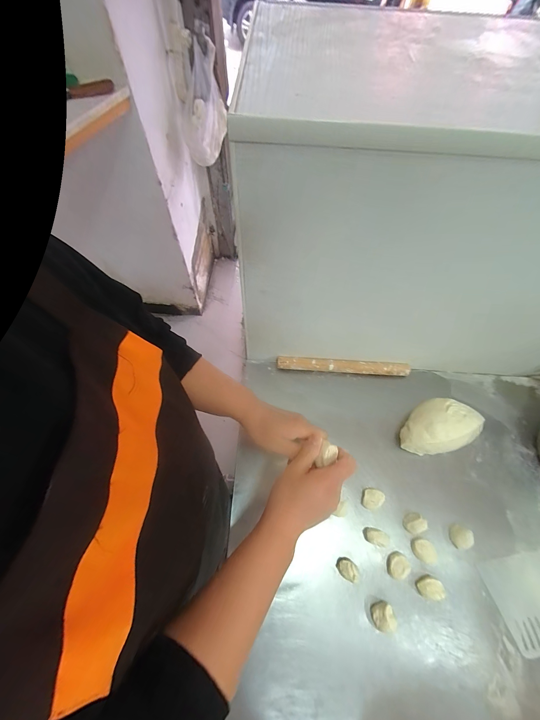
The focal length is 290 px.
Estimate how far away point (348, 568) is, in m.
0.431
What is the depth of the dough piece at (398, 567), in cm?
44.5
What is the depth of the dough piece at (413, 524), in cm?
46.7
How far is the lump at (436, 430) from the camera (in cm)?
52.0
